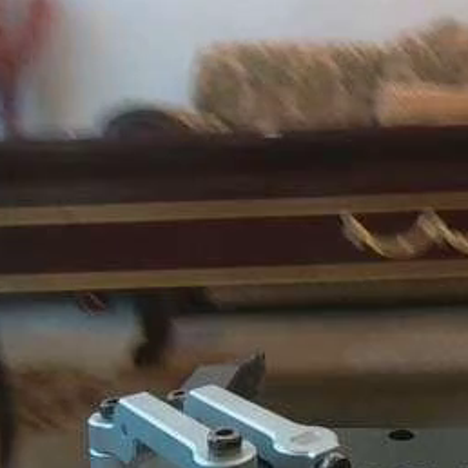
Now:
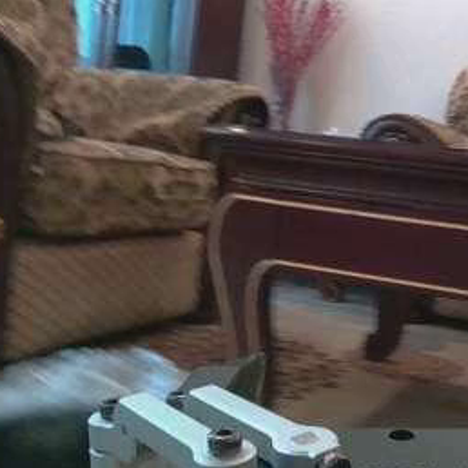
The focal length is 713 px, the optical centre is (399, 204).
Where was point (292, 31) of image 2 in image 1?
[2, 27]
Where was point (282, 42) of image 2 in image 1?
out of view
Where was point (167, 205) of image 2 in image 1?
out of view
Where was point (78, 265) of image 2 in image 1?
out of view
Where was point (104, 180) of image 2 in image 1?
out of view
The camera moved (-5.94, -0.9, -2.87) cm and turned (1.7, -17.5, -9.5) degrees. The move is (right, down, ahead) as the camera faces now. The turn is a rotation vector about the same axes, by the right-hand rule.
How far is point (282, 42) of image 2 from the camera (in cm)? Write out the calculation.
Match in image 1: out of view, so can't triangulate
Estimated depth ≈ 325.3 cm
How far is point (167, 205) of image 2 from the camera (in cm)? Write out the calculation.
Match in image 1: out of view, so can't triangulate
Estimated depth ≈ 159.1 cm
